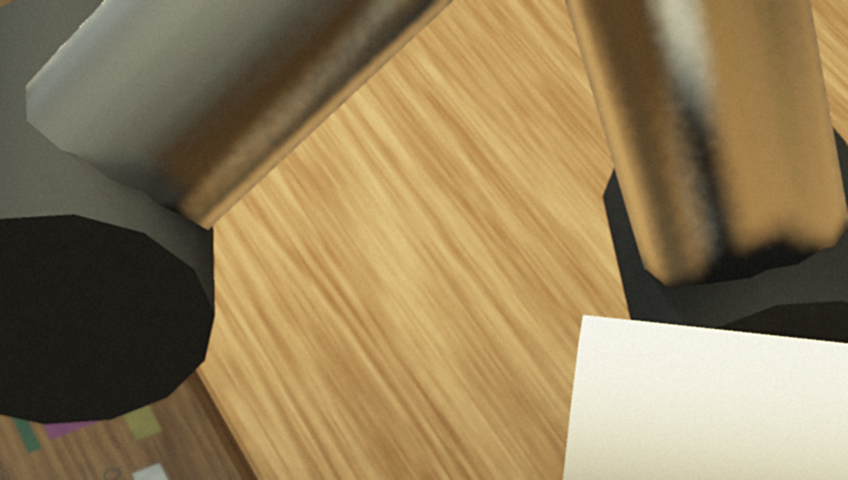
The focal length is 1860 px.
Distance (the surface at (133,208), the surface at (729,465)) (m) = 0.282
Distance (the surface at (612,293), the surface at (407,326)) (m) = 0.097
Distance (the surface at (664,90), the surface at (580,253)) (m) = 0.311
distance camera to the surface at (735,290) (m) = 0.637
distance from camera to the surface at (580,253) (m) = 0.884
